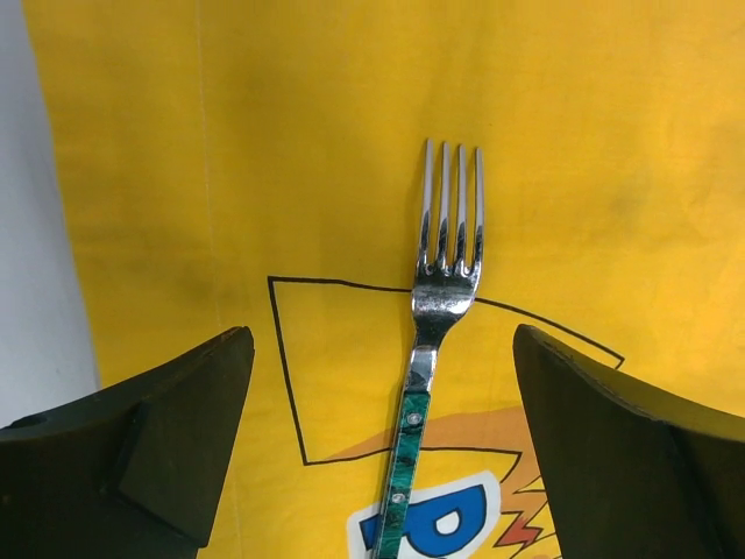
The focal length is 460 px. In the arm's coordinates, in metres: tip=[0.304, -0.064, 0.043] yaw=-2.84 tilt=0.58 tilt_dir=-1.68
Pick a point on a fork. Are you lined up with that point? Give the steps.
Fork: pixel (446, 282)
Going straight down, the gripper lands at: (364, 307)
Offset right in the image ≈ 0.030 m
Offset up in the image ≈ 0.011 m
Image right, in the arm's axes = (cos(yaw), sin(yaw)) = (cos(-2.84), sin(-2.84)) = (-0.955, -0.297)
Image up, in the arm's axes = (-sin(yaw), cos(yaw)) = (0.297, -0.955)
Move = offset right × image right + offset up × image up = 0.030 × (-0.955, -0.297) + 0.011 × (0.297, -0.955) = (-0.025, -0.019) m
Goal = tip + move = (0.304, -0.064) + (-0.025, -0.019) = (0.279, -0.083) m
Distance to move = √((-0.025)² + (-0.019)²) = 0.031 m
Lined up (within 0.02 m)? 0.031 ≥ 0.02, so no
